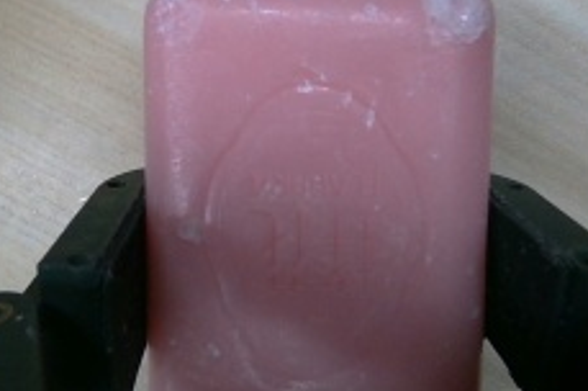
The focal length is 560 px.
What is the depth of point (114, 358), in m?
0.072
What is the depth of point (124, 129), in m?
0.122
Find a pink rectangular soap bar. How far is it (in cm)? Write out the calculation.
Position in the image: (319, 65)
Endpoints: (150, 218), (486, 218)
Apparent size = 486 − 150 = 336 px
Actual size ≈ 4.9 cm
Depth = focal length × actual size / apparent size = 560 × 4.9 / 336 = 8.2 cm
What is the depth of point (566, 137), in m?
0.114
